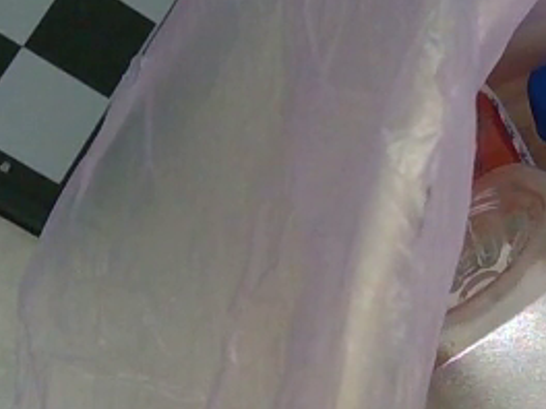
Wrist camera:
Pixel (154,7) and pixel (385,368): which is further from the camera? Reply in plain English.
Pixel (154,7) is further.
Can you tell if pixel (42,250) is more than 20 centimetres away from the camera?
Yes.
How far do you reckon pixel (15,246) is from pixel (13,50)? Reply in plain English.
Around 8.5 centimetres.
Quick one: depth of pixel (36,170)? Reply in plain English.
That's 32.6 centimetres.
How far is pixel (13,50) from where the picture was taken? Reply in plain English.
33.1 centimetres or so.
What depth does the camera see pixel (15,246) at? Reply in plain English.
It's 35.8 centimetres away.
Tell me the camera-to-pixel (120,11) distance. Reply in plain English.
Maybe 34.6 centimetres.
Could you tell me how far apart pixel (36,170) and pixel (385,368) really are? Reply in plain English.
Looks like 27.3 centimetres.
